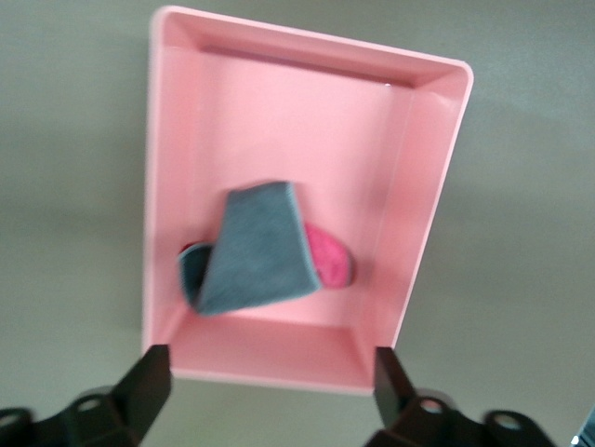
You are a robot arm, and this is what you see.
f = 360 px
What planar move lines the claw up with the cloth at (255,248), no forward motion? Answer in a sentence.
That's 3.5 cm left and 0.9 cm up.

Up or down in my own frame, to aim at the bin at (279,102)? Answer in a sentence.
It has to go up to point at the bin.

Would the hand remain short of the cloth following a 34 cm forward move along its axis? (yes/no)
no

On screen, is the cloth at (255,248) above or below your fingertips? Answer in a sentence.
The cloth at (255,248) appears above the fingertips in the frame.

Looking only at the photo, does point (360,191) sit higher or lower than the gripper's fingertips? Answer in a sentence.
In the photo, point (360,191) appears higher than the gripper's fingertips.

